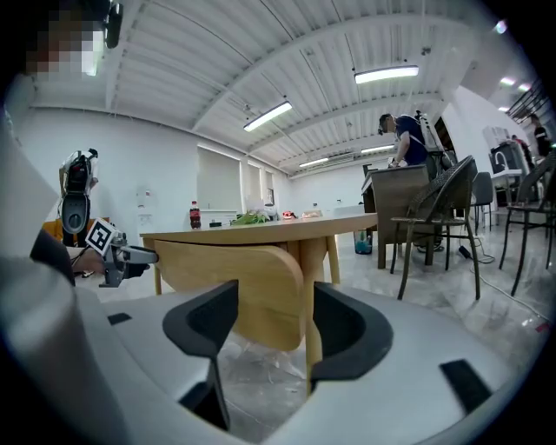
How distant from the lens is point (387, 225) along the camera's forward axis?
804 mm

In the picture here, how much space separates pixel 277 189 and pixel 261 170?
1.095 m

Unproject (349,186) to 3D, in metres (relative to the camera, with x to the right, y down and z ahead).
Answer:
(2.922, -1.291, 4.732)

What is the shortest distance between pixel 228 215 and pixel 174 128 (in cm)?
245.9

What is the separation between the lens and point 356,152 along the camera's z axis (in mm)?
4158

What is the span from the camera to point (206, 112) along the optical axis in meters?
2.015

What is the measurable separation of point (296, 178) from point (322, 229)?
20.379 feet

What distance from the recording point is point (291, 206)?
612.4 cm

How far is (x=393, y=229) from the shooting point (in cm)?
78.3

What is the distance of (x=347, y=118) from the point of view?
9.056 ft

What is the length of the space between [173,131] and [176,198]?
1.584 m

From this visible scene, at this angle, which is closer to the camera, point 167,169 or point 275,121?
point 167,169

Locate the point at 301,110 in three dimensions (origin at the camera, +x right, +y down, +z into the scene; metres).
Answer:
(0.612, -2.537, 2.545)

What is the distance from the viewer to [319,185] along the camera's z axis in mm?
5387

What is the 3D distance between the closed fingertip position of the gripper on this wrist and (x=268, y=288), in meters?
0.007

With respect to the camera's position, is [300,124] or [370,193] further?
[300,124]

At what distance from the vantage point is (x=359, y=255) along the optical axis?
4.157 feet

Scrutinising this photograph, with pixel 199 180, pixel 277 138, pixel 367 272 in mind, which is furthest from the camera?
pixel 277 138

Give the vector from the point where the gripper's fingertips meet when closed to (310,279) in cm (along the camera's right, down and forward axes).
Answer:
(5.2, 2.5, 5.2)

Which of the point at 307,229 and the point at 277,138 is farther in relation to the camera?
the point at 277,138

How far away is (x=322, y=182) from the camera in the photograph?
5299 millimetres

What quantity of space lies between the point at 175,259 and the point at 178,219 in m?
2.799

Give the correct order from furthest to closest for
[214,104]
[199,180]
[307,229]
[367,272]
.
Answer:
[199,180] > [214,104] > [367,272] > [307,229]

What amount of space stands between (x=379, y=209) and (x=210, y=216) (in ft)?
8.719

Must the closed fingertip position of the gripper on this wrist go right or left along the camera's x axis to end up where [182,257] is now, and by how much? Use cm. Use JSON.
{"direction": "left", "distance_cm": 13.8}

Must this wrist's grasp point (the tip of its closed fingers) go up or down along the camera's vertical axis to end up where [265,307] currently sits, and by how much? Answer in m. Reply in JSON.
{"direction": "down", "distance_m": 0.029}

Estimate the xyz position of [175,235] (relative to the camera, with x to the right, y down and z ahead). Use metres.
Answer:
(-0.168, 0.027, 0.188)
